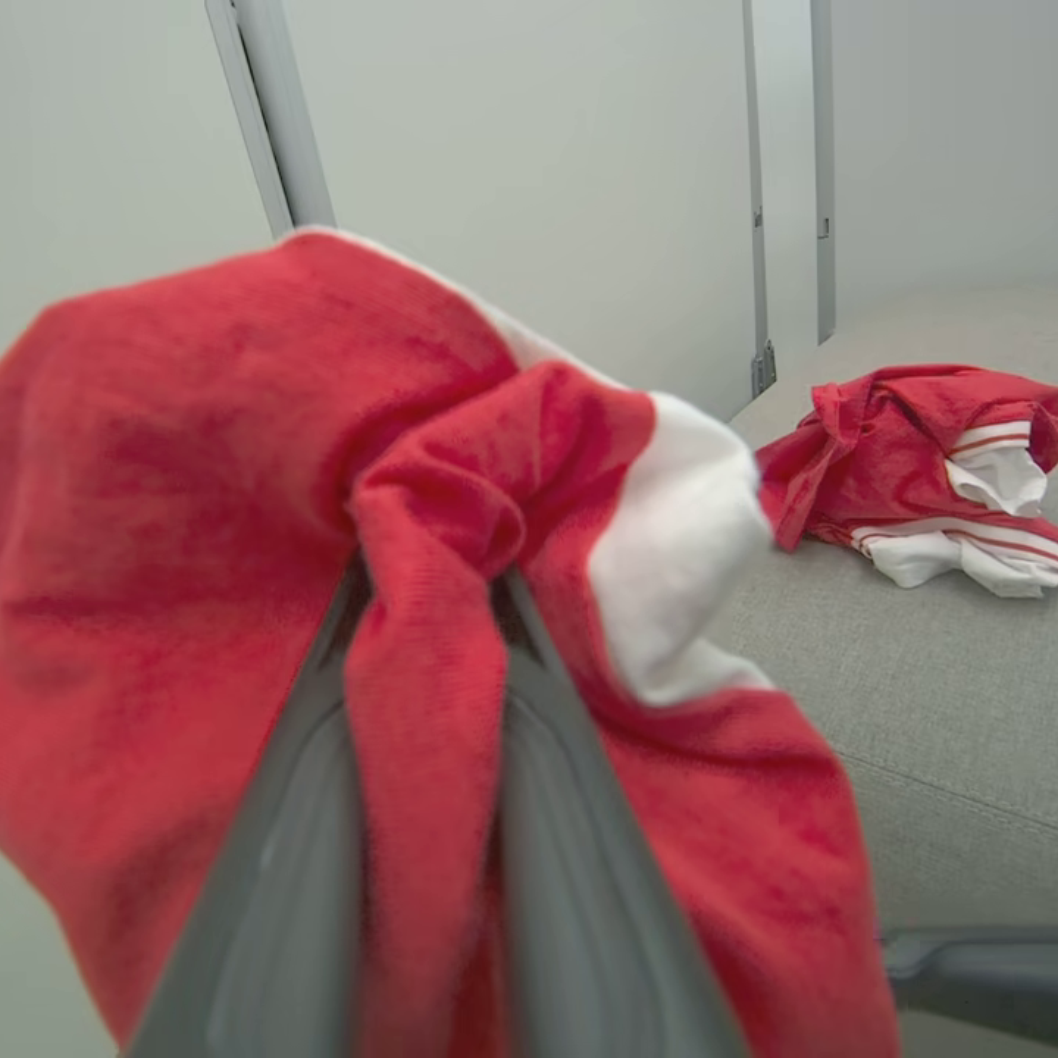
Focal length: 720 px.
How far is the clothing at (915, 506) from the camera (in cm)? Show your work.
Real size ≈ 15.4 cm
Endpoints: (908, 587), (928, 365)
Apparent size = √((928 - 908)² + (587 - 365)²) = 223 px
Distance = focal length · real size / apparent size = 720 · 15.4 / 223 = 49.7 cm
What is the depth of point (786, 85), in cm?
116.8
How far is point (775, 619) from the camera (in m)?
0.50
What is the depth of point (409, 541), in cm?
7.9
